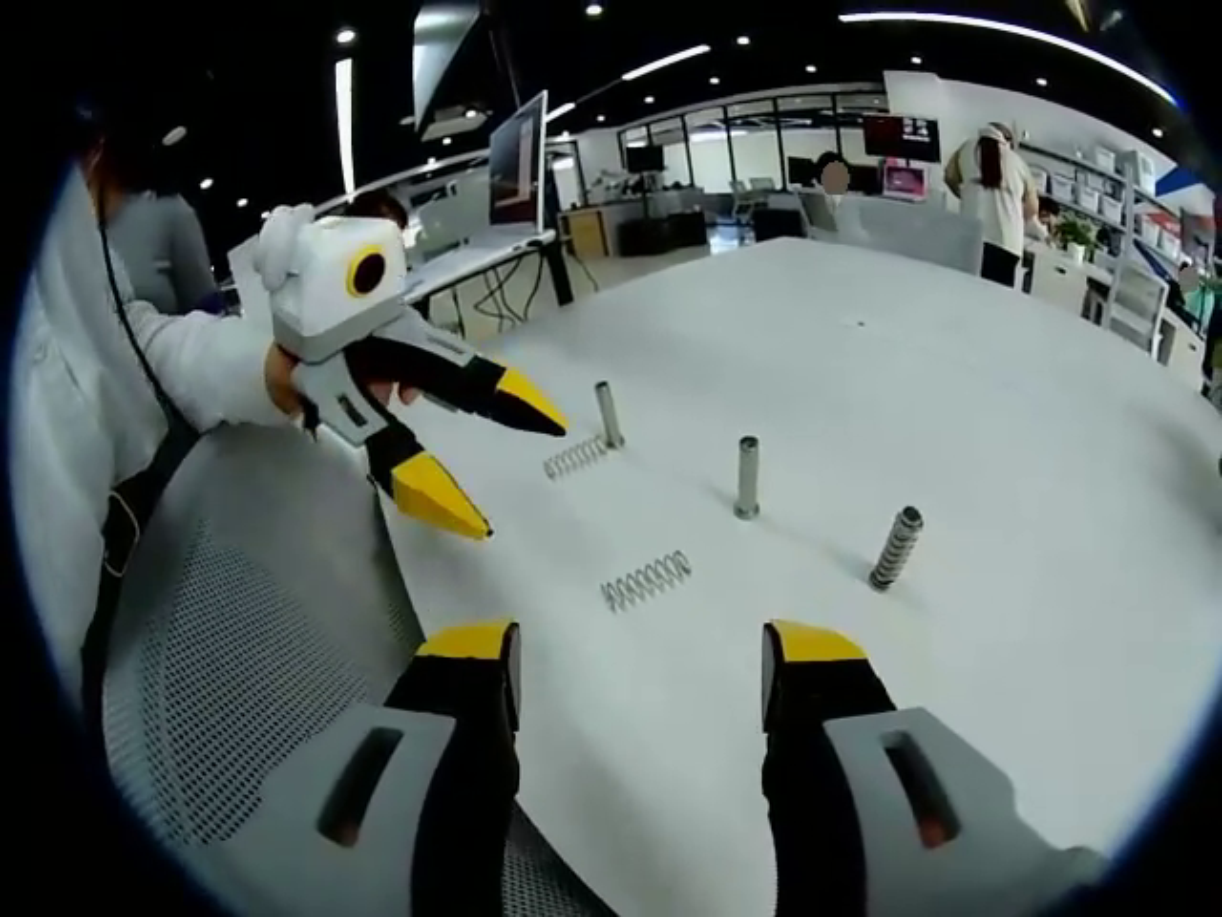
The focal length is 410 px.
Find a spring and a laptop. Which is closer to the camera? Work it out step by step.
Spring: pixel (669, 572), depth ~ 23.2 cm
Laptop: pixel (516, 230), depth ~ 61.8 cm
Compare the depths: 23.2 < 61.8
Closer: spring
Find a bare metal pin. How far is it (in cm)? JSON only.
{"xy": [613, 434], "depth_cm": 33.5}
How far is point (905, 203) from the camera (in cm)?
75.9
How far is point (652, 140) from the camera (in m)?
4.706
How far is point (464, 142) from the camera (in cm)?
414.5
